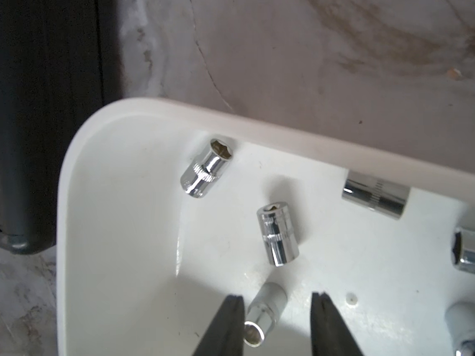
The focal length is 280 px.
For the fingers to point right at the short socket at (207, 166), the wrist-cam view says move up.
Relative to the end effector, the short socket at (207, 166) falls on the left.
